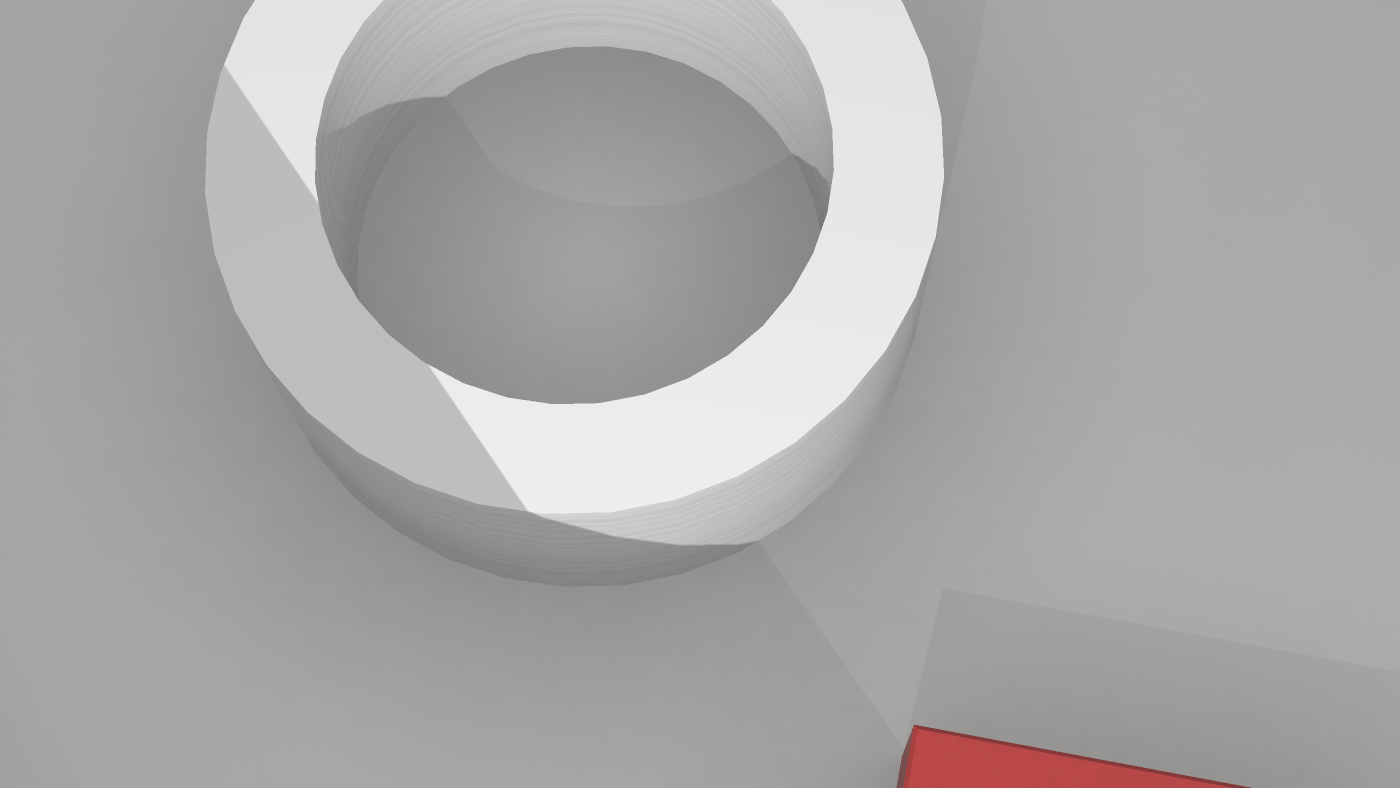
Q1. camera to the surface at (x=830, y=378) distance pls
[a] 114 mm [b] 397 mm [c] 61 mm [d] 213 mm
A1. [b]

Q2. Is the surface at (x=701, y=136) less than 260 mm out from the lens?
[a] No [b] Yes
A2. [a]

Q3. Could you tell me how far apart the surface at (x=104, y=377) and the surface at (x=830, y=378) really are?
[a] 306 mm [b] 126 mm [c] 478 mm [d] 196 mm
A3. [b]

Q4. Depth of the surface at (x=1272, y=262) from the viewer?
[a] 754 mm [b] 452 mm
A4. [b]

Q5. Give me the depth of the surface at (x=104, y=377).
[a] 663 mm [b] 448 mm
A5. [b]

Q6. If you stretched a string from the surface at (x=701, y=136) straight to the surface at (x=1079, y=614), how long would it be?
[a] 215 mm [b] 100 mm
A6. [b]

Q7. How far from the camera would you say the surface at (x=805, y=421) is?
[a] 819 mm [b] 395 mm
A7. [b]

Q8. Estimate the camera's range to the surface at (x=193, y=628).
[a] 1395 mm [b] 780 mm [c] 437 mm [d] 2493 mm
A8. [c]

